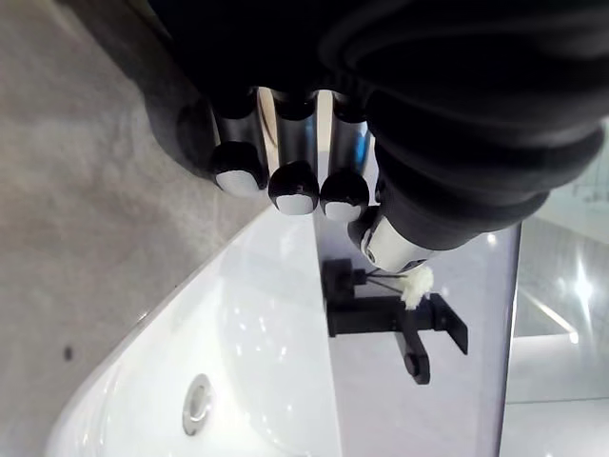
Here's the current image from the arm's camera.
<question>Measure the straight-line distance from the dark ribbed cover seen at (457,124) to the spot at (291,311).</question>
<answer>32.1 cm</answer>
<question>Please tell me the depth of the dark ribbed cover seen at (457,124) as seen from the camera.</question>
<answer>5.1 cm</answer>
<question>Can you tell me whether the spot at (291,311) or the spot at (124,174) is closer to the camera?</question>
<answer>the spot at (124,174)</answer>
<question>Where along the depth axis is the spot at (383,178), counting from the camera?</question>
<answer>7.4 cm</answer>
<question>Length of the straight line joining the spot at (391,235) and the spot at (371,315)?</question>
<answer>33.1 cm</answer>
<question>Determine the distance from the spot at (124,174) to the spot at (376,363).</question>
<answer>52.7 cm</answer>
<question>What's the camera's distance to the spot at (376,363)?</question>
<answer>51.0 cm</answer>
